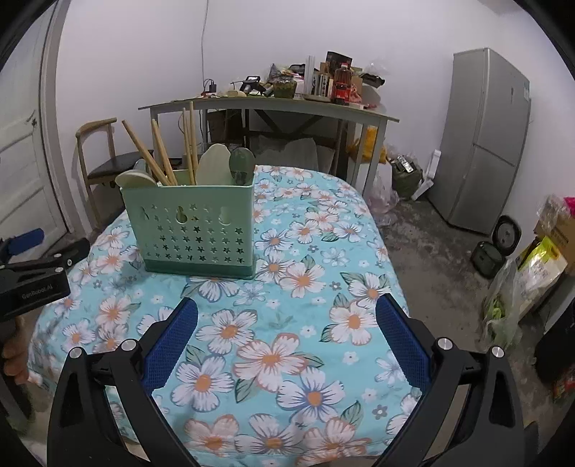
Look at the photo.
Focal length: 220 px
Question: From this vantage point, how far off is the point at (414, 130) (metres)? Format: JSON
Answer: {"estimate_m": 1.70}

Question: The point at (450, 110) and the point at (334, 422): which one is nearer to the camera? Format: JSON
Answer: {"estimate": "point at (334, 422)"}

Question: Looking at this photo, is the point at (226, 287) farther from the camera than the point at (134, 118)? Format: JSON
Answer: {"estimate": false}

